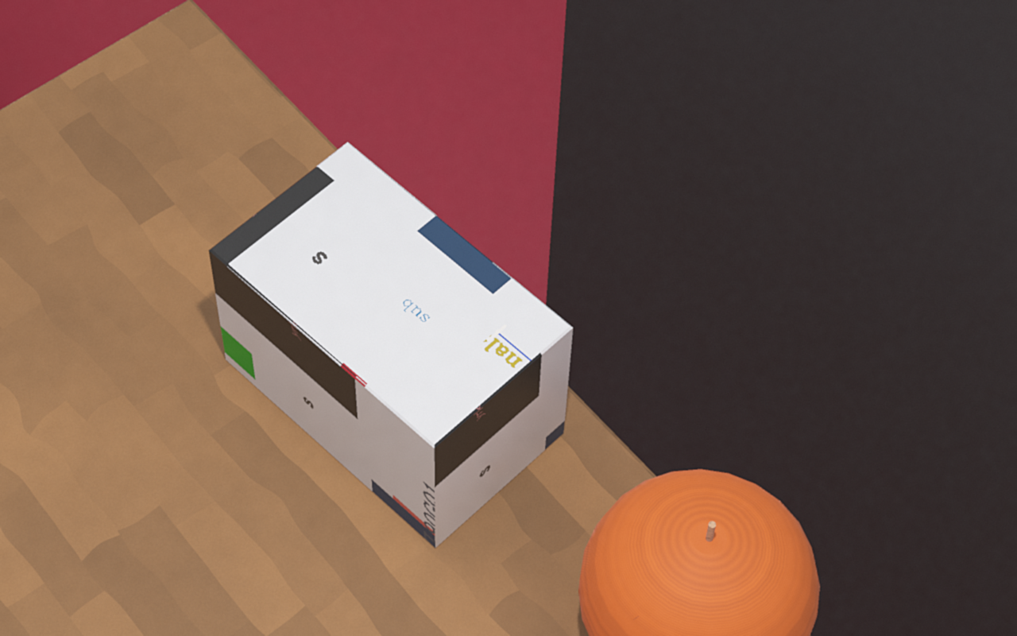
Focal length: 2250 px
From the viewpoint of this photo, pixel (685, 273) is 128cm away.
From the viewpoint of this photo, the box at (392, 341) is 79cm away.
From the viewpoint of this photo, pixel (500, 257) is 180cm away.
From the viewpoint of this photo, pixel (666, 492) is 77cm away.
